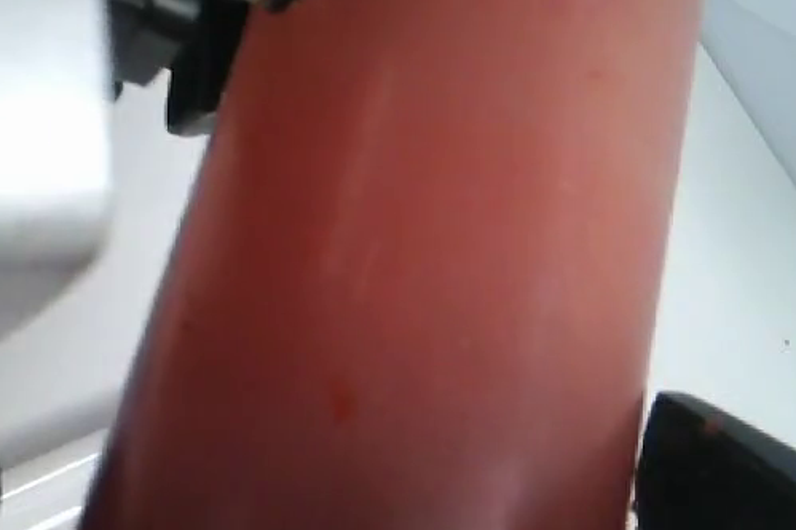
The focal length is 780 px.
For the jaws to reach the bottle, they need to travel 0.9 cm right, 3.6 cm up and 1.8 cm back.
